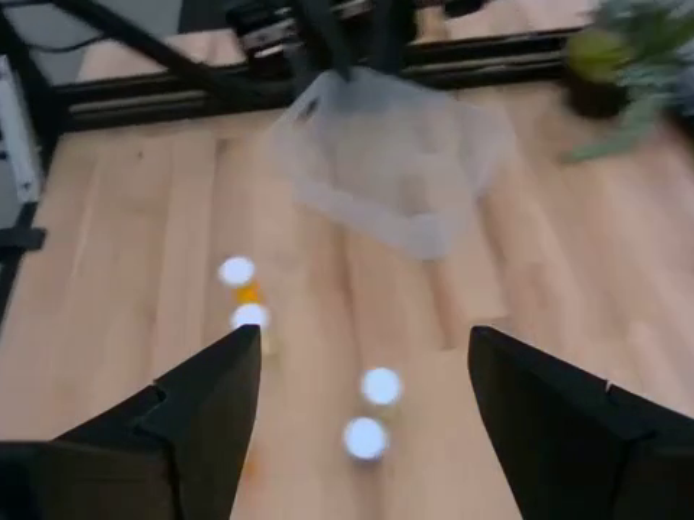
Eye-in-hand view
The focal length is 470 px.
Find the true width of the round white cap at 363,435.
Just about 28 mm.
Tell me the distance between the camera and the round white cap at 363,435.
About 315 mm.
